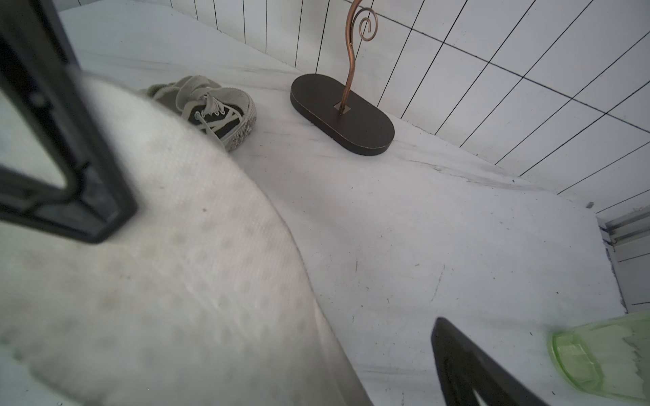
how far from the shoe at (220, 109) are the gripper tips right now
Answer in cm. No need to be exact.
32 cm.

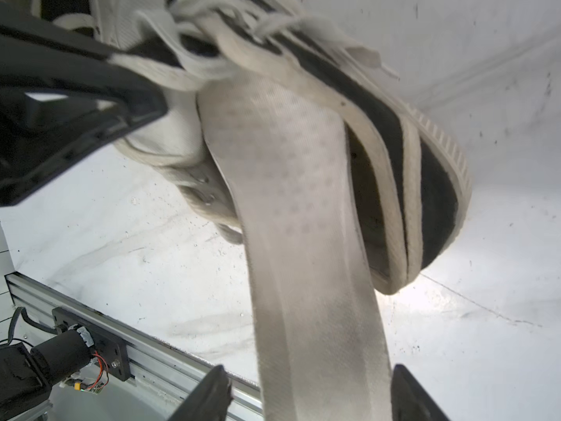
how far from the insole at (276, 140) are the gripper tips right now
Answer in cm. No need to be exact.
10 cm.

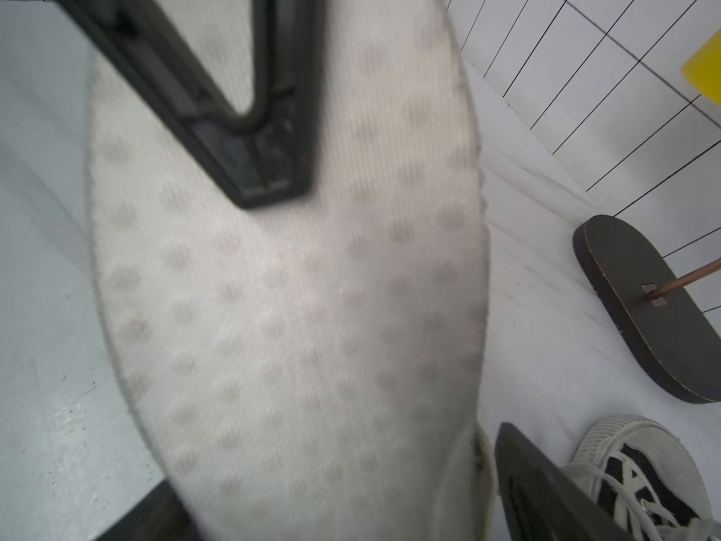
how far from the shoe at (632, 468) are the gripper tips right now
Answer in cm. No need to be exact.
26 cm.

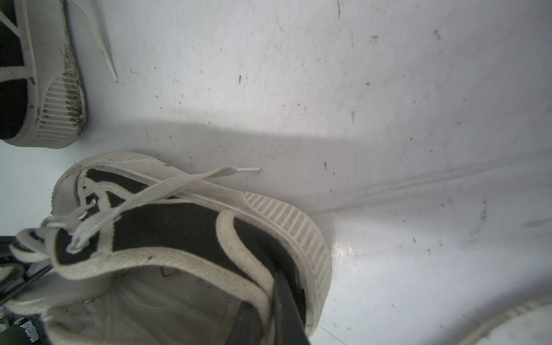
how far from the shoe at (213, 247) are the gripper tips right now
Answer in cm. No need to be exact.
3 cm.

